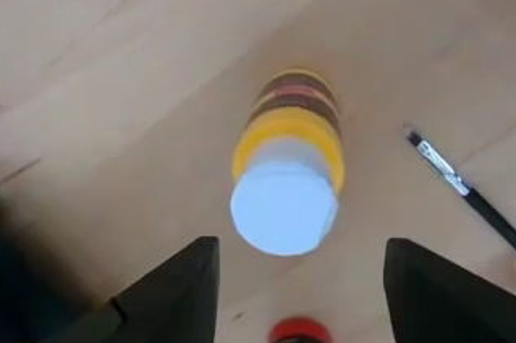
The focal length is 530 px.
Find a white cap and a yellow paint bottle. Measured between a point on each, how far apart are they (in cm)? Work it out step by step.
White cap: at (285, 198), depth ≈ 13.2 cm
Yellow paint bottle: at (288, 156), depth ≈ 13.4 cm
Gap in the image plane ≈ 1.1 cm
Depth gap = 13.4 − 13.2 = 0.2 cm
Straight-line distance = √(gap in the image plane² + depth gap²) = √(1.1² + 0.2²) = 1.1 cm
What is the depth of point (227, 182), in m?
0.240
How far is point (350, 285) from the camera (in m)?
0.254
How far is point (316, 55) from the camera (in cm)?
21.5
